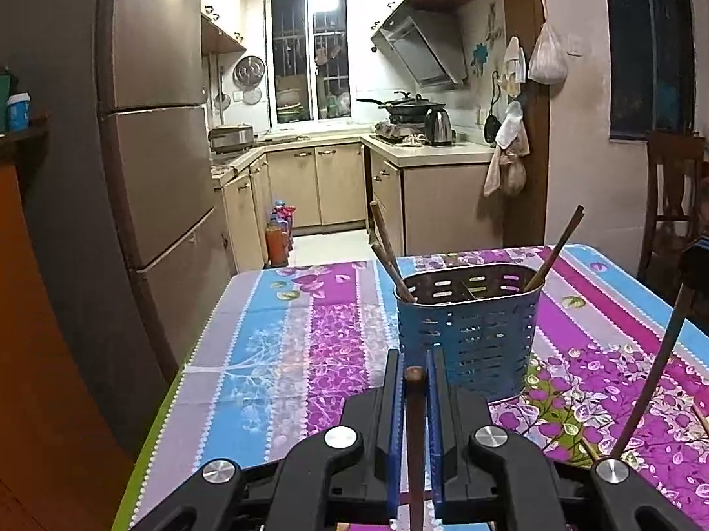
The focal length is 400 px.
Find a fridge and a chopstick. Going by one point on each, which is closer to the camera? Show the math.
Fridge: at (139, 163), depth ≈ 73.1 cm
Chopstick: at (537, 279), depth ≈ 39.0 cm
Depths: 39.0 < 73.1
Closer to the camera: chopstick
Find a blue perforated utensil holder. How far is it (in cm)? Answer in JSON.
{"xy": [476, 311], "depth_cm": 37.2}
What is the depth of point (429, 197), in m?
1.855
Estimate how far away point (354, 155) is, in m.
3.098
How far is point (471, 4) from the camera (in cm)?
198.1
